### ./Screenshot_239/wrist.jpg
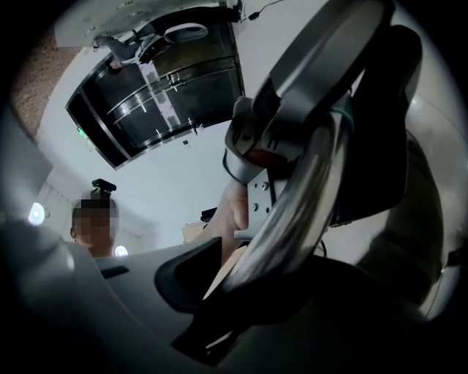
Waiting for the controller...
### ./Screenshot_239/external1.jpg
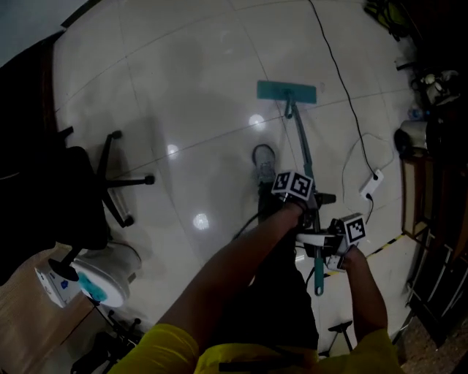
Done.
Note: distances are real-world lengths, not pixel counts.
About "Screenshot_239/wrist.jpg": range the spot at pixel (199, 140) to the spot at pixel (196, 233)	1.69 m
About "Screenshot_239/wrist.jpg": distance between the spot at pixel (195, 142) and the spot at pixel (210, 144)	0.28 m
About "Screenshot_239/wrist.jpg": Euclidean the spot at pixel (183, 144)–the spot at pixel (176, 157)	0.30 m
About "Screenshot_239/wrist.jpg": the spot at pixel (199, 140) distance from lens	1.98 m
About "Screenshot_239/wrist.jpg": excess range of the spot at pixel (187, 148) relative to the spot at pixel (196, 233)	0.26 m
